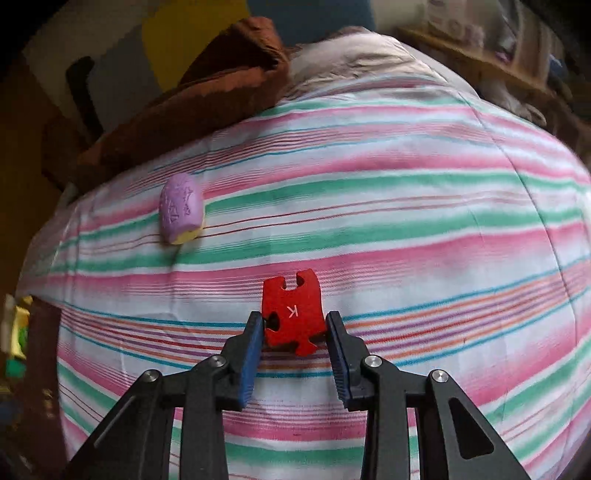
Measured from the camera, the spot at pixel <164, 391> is 6.2 centimetres away.
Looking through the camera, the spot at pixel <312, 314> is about 11.3 centimetres away.
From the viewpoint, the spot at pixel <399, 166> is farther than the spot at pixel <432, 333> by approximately 5.3 centimetres.
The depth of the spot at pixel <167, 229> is 16.0 centimetres.
